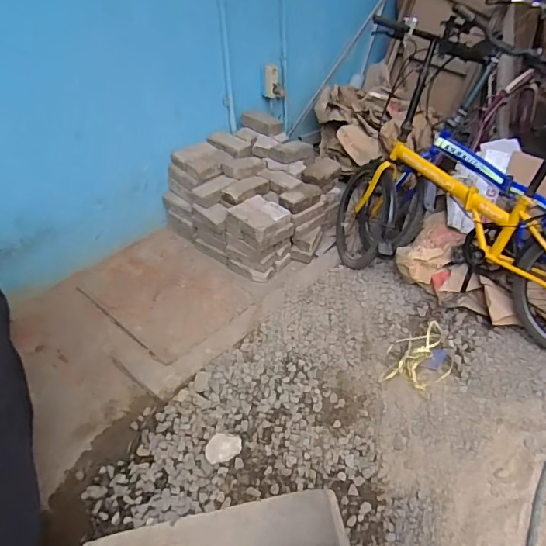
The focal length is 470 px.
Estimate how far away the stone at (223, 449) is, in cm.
154.8
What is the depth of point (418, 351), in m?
1.655
